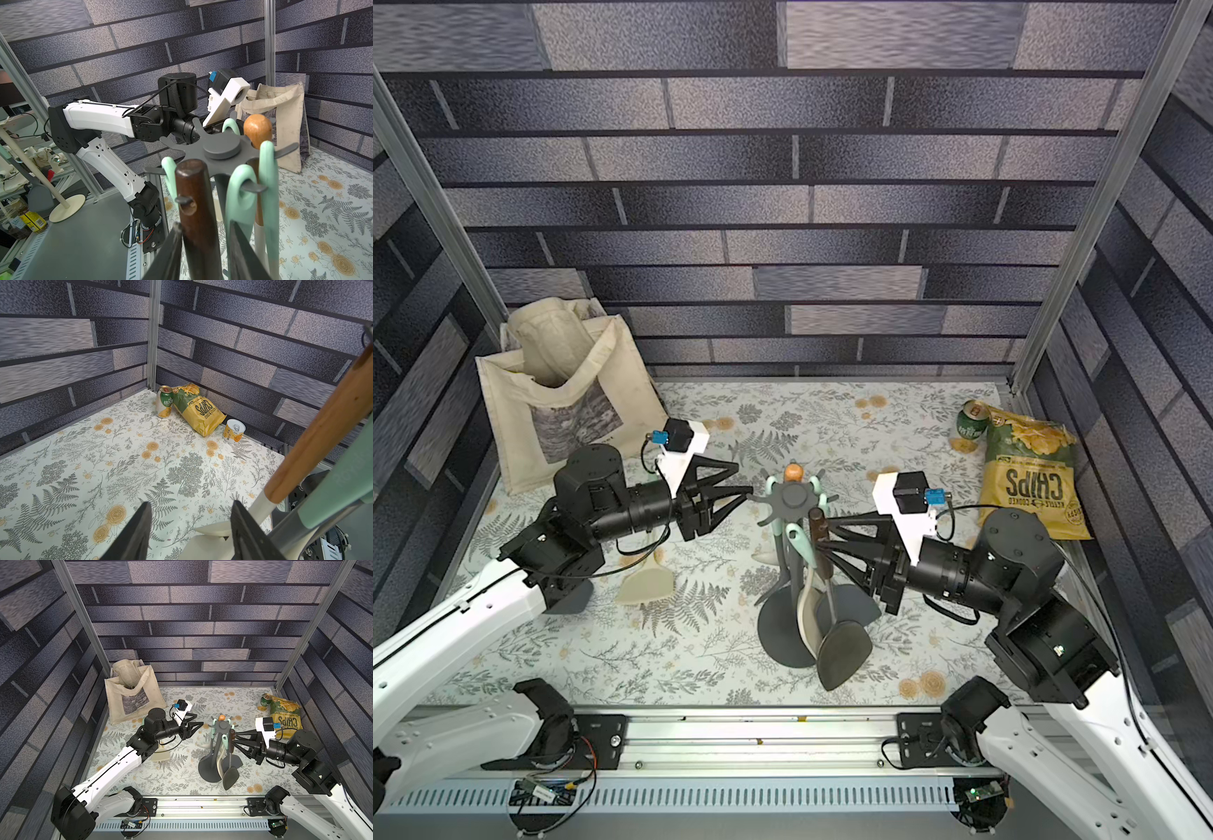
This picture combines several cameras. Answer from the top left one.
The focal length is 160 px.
The spatula @ (193,194), left or right of the fingertips, and how much?

0.006 m to the left

Along the gripper frame's vertical axis, how far is the spatula @ (193,194) from where the gripper points?
[1] 0.030 m down
[2] 0.030 m up

2

How far is the spatula @ (193,194) from me, looking through this camera?
[1] 0.079 m
[2] 0.052 m

1

